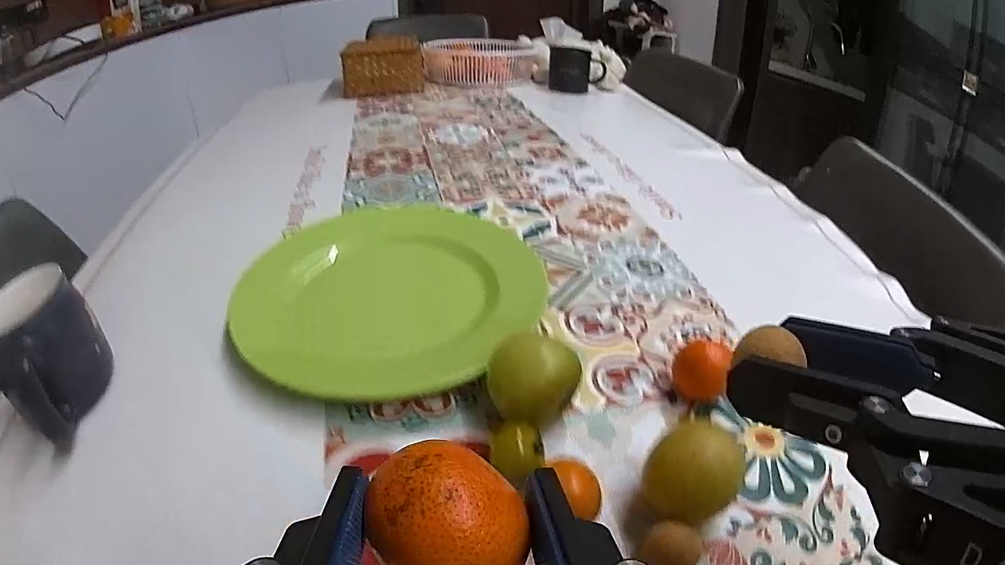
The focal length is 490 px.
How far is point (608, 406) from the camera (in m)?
0.27
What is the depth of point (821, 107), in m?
1.55
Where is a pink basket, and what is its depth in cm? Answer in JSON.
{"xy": [480, 57], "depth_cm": 83.3}
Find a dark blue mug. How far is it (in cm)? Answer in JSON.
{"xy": [44, 355], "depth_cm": 22.2}
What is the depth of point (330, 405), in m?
0.27
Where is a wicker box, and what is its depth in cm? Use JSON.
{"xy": [380, 66], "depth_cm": 79.8}
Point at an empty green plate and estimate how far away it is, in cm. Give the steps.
Position in the image: (385, 305)
Endpoints: (226, 311), (548, 296)
Span in pixels = sqrt((548 - 226)**2 + (311 - 296)**2) = 322 px
Actual span ~ 21.3 cm
Depth = focal length * actual span / span in pixels = 490 * 21.3 / 322 = 32.4 cm
